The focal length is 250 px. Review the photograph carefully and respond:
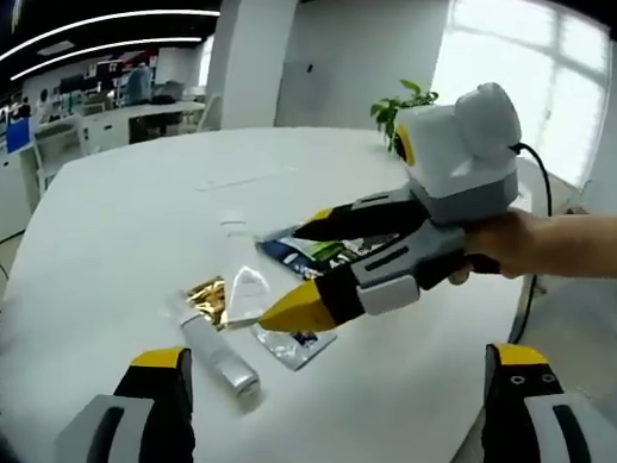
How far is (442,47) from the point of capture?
175.0 cm

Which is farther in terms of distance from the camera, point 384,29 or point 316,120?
point 316,120

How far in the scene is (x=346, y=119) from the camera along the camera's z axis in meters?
2.84

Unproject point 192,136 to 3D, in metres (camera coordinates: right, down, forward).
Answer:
(-0.479, -0.380, 0.897)

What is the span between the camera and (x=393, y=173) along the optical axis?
2.567 ft

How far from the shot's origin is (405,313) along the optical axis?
277 mm

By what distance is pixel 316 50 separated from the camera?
278.8 centimetres

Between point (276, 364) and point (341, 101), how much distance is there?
10.285 feet

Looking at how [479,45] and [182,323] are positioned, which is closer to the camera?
[182,323]

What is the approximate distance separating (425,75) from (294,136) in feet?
6.33

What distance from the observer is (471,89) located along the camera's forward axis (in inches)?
67.84

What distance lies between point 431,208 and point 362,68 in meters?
3.03

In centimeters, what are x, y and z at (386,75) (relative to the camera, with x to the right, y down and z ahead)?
(80.1, -171.8, 229.1)

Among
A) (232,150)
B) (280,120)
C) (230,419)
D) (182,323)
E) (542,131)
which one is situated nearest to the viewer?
(230,419)

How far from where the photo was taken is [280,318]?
0.457 feet

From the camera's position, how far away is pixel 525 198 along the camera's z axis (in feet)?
3.08

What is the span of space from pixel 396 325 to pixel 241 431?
199 millimetres

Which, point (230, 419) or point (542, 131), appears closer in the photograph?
point (230, 419)

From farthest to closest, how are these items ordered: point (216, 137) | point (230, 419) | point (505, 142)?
1. point (216, 137)
2. point (230, 419)
3. point (505, 142)

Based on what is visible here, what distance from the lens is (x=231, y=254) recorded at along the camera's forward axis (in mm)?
300

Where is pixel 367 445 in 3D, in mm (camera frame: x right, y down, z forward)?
(41, 173, 145)

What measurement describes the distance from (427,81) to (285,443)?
9.097ft

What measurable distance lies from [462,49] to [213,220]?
266.0 centimetres
